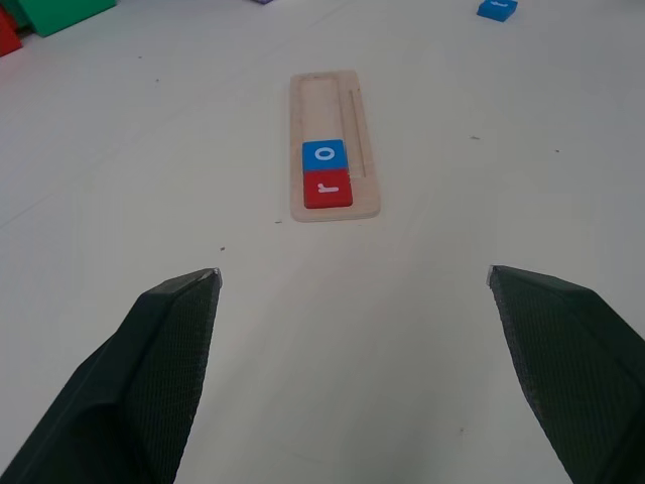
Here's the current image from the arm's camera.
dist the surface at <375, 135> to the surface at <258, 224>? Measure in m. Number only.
0.117
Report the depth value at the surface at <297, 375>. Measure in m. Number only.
0.183
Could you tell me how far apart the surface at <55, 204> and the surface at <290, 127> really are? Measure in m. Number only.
0.177
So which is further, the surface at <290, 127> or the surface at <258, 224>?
surface at <290, 127>
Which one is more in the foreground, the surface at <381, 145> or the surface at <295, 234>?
surface at <295, 234>
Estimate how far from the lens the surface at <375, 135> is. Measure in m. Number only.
0.302
